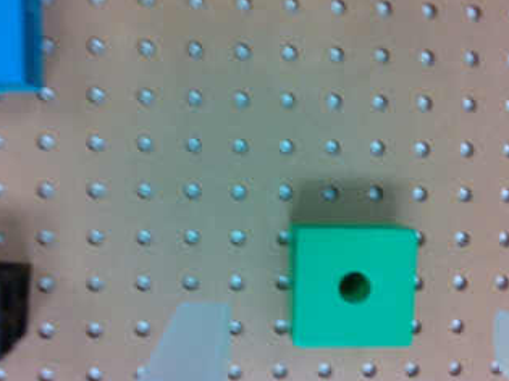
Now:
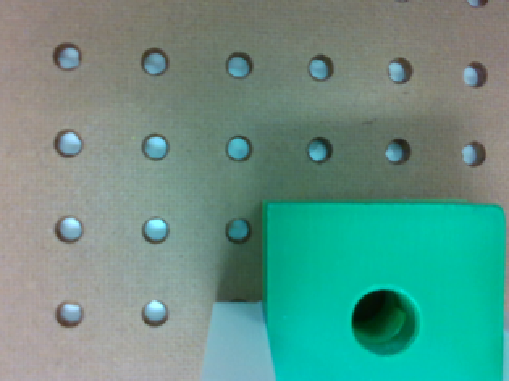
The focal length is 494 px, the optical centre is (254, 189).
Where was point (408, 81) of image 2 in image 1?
[382, 154]
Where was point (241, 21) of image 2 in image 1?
[287, 122]
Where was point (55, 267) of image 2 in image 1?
[184, 258]
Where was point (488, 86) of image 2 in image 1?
[430, 156]
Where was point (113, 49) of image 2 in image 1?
[217, 139]
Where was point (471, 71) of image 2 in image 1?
[420, 146]
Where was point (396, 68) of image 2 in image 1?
[376, 146]
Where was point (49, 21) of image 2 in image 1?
[182, 124]
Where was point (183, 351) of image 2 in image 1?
[252, 305]
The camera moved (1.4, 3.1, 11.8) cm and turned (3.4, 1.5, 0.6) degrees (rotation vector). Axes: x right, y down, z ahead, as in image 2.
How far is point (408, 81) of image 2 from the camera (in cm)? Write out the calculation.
Same point in image 1: (382, 154)
Lens distortion: small
Without the rotation = (382, 154) rotated by (-3.4, -1.5, -0.6) degrees = (368, 182)
Parallax in y = 182 - 81 = 101 px
Pixels from centre = 182 - 189 = -7 px
Depth = (focal length * move down - pixels from centre * move ahead) / parallax = (494 * 3.1 - (-7) * 11.8) / 101 = (1531.4 - (-82.6)) / 101 = 1614 / 101 = 16.0 cm
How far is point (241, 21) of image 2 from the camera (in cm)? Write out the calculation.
Same point in image 1: (287, 122)
Lens distortion: small
Without the rotation = (287, 122) rotated by (-3.4, -1.5, -0.6) degrees = (273, 151)
Parallax in y = 151 - 21 = 130 px
Pixels from centre = 151 - 189 = -38 px
Depth = (focal length * move down - pixels from centre * move ahead) / parallax = (494 * 3.1 - (-38) * 11.8) / 130 = (1531.4 - (-448.4)) / 130 = 1979.8 / 130 = 15.2 cm
